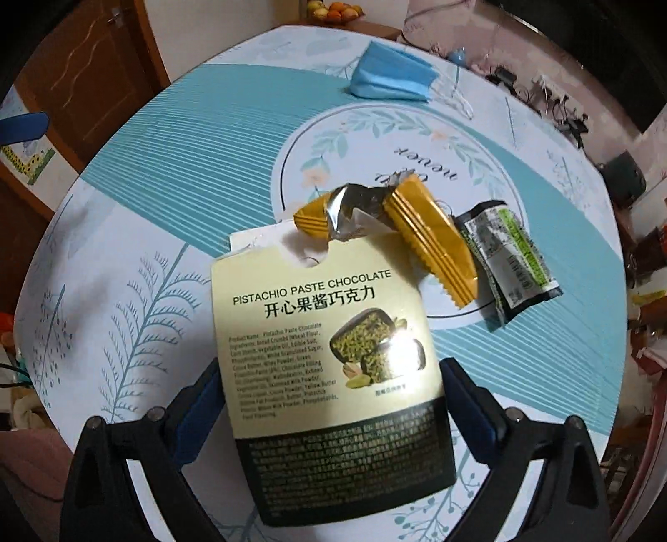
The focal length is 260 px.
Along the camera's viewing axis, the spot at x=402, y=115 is 20 cm out.
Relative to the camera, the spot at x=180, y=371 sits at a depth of 13 cm.
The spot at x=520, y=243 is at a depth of 14 cm.
